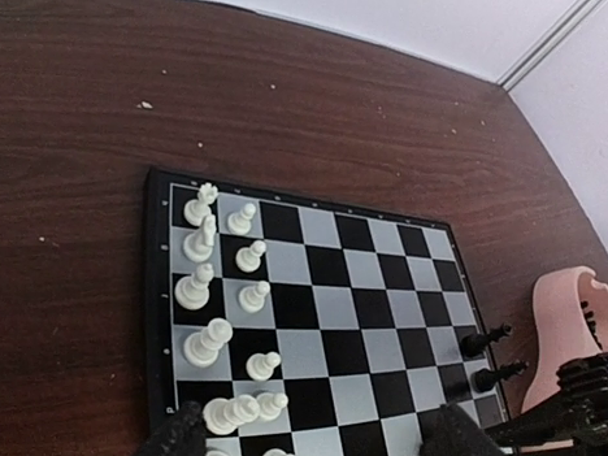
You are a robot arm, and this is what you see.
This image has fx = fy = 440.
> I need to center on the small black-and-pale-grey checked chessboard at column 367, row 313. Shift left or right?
right
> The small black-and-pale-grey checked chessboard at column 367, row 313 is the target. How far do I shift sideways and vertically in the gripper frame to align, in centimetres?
right 3.2 cm; down 10.9 cm
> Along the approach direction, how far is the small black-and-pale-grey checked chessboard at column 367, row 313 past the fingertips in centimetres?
~17.7 cm
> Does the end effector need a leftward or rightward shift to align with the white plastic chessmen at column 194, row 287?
left
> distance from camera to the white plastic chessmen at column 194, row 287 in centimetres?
~22.3 cm
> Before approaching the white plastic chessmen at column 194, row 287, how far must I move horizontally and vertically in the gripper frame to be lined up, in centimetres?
left 6.8 cm; down 4.8 cm
